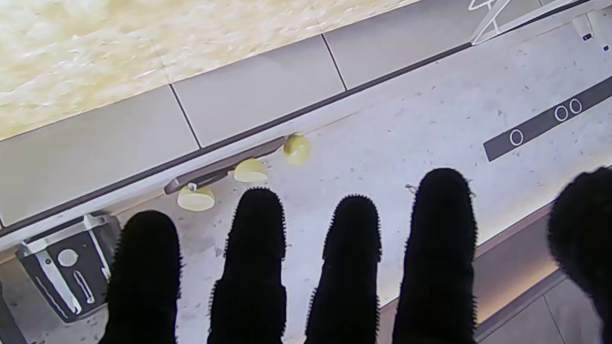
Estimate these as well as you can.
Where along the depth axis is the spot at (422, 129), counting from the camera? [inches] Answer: 24.9
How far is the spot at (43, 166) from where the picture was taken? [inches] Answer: 17.7
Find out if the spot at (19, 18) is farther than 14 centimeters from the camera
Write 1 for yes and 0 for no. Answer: 1
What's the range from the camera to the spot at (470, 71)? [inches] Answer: 26.5
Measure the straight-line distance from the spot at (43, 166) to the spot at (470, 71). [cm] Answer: 65.5
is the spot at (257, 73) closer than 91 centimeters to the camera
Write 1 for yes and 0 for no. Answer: 1
